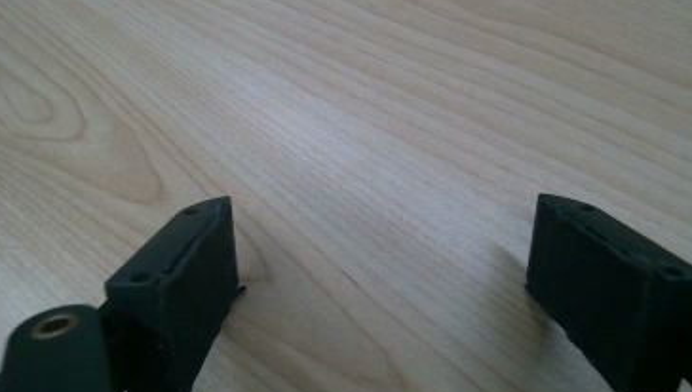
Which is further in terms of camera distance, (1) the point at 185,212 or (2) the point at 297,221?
(2) the point at 297,221

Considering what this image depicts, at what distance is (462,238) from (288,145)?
0.06 metres

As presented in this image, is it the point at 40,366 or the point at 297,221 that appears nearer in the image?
the point at 40,366

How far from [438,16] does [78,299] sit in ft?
0.48

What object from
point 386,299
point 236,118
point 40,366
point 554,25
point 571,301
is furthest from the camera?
point 554,25

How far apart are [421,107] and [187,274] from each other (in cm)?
9.3

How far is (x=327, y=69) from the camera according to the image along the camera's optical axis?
14.2cm

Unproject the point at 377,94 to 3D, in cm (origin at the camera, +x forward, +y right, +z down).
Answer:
(13.6, 1.0, -3.4)

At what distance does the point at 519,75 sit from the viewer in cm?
14.0

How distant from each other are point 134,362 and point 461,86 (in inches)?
4.74

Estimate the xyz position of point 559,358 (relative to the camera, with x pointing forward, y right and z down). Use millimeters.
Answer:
(98, 51, 39)

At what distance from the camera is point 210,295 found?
0.247ft

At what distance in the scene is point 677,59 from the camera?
14.3 centimetres

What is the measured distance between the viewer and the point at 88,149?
4.97 inches

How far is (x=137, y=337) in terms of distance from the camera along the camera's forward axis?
2.39 inches

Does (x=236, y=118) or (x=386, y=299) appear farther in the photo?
(x=236, y=118)

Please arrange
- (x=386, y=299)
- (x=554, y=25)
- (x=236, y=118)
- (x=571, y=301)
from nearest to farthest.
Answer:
1. (x=571, y=301)
2. (x=386, y=299)
3. (x=236, y=118)
4. (x=554, y=25)

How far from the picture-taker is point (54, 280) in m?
0.11

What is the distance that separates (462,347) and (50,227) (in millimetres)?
114

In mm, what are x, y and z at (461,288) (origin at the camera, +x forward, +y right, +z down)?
(106, 29, 24)

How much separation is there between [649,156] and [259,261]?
0.393 feet

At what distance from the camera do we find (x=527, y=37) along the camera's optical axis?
0.15 meters

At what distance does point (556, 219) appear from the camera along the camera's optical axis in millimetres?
80
